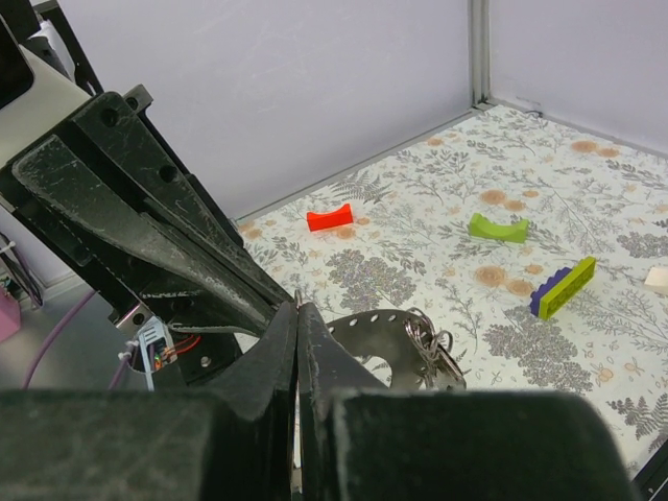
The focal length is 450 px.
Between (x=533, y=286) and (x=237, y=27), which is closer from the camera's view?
(x=533, y=286)

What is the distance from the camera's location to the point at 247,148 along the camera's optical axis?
0.876 meters

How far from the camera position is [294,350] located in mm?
102

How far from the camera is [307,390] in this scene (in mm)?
78

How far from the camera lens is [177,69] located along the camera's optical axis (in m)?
0.746

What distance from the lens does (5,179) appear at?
16.4 centimetres

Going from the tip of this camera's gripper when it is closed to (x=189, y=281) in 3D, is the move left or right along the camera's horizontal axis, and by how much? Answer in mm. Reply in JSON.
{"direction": "left", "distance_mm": 50}

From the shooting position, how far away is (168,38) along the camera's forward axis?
718mm

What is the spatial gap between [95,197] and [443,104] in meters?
0.984

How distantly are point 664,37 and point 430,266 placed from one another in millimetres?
473

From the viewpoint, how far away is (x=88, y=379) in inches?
24.10

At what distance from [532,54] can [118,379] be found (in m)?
0.926

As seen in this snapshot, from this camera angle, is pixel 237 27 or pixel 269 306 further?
pixel 237 27

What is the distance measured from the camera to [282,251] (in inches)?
29.40

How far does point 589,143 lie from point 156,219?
82.3cm

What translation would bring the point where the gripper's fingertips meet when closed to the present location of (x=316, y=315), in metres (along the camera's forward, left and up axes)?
(-0.021, -0.007, 0.002)

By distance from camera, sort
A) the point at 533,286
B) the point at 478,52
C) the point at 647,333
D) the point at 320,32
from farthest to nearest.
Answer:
the point at 478,52
the point at 320,32
the point at 533,286
the point at 647,333

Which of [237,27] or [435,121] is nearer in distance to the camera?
[237,27]

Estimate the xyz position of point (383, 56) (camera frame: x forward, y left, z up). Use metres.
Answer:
(0.913, -0.097, 0.387)

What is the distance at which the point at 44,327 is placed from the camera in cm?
72.3

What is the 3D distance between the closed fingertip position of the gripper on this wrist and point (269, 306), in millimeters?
24

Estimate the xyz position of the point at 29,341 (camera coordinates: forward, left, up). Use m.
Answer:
(0.701, 0.502, -0.151)

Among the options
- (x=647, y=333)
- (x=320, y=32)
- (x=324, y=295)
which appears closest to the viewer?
(x=647, y=333)

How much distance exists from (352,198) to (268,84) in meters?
0.265

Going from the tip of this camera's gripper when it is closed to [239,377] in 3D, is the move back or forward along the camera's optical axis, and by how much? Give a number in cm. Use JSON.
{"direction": "back", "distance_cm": 6.5}

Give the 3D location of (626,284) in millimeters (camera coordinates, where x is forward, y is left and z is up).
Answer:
(563, -349, -41)

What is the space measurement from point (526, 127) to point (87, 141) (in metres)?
0.867
